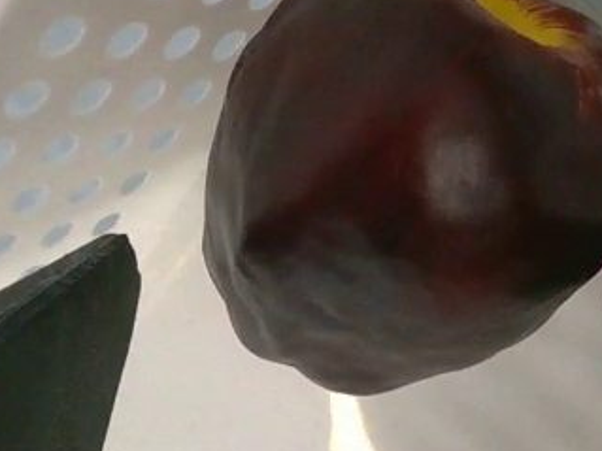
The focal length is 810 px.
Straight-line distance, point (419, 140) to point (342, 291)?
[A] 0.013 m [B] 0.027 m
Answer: B
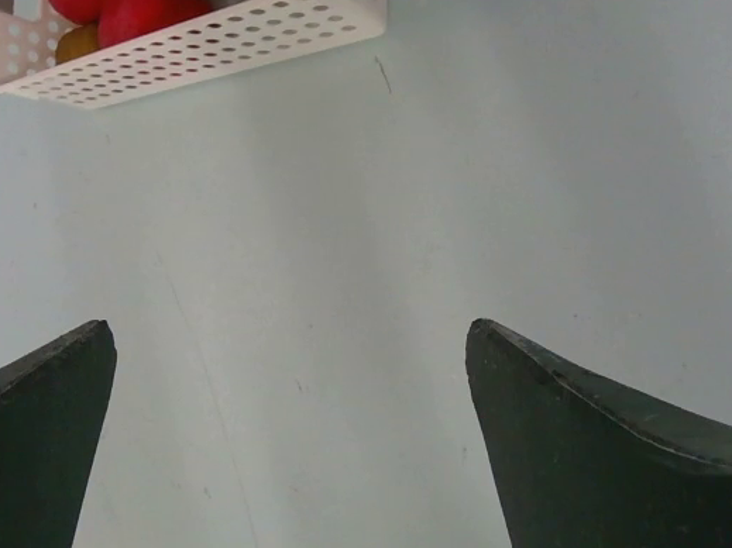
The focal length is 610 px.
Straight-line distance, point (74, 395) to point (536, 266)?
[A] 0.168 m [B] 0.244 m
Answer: B
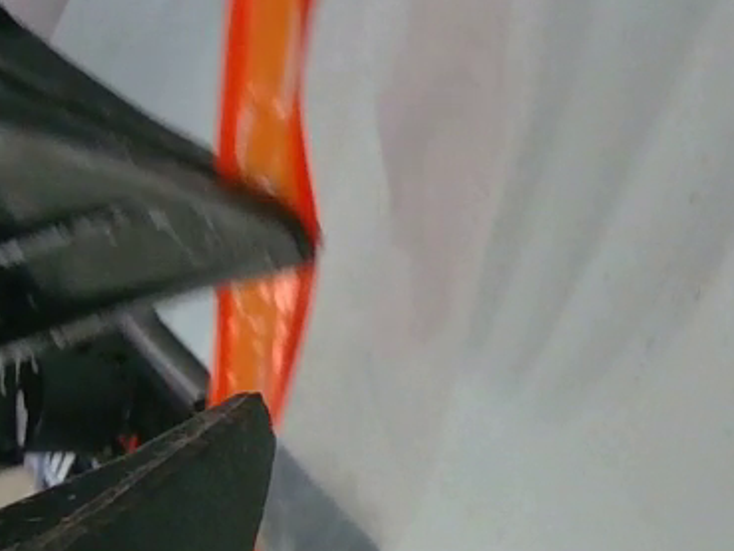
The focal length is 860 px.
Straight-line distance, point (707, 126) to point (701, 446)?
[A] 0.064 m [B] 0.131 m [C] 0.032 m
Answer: B
